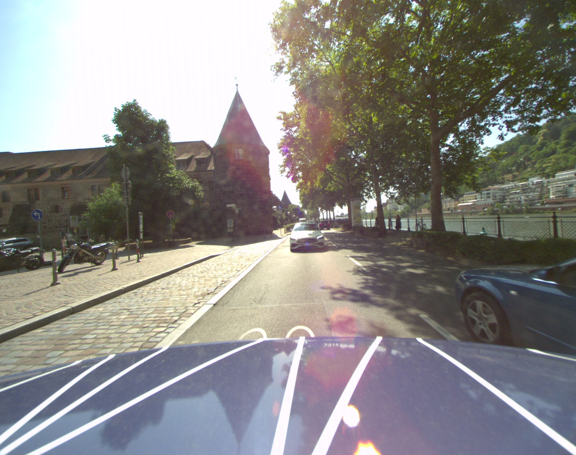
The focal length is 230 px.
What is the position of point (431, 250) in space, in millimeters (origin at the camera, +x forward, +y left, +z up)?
(9668, -6354, -1015)

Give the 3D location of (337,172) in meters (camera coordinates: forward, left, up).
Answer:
(34.46, -7.68, 8.40)

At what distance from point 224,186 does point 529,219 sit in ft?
91.1

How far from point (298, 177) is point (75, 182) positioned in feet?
104

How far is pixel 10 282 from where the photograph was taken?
322 inches

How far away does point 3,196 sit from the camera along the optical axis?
35.5m

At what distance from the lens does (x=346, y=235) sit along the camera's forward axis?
2212 centimetres

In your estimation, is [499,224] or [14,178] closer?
[499,224]

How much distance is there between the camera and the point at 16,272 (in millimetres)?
9797

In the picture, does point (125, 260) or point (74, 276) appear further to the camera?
point (125, 260)

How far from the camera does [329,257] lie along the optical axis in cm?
943

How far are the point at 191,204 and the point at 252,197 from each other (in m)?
9.24

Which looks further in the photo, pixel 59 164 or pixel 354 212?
pixel 59 164

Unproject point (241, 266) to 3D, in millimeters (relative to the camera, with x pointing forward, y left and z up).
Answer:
(8697, 1723, -1474)

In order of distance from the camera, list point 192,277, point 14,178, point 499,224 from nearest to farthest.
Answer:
point 192,277 → point 499,224 → point 14,178

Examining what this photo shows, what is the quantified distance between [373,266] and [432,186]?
20.4 ft

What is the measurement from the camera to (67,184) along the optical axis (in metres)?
34.5

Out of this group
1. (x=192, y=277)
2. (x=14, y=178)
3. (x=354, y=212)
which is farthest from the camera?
(x=14, y=178)

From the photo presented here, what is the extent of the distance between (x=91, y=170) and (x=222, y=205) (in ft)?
72.7

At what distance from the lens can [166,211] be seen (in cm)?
1999

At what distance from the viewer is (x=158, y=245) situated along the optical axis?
20.3m

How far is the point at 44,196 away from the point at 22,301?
137 ft

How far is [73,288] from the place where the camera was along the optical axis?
6.36 meters
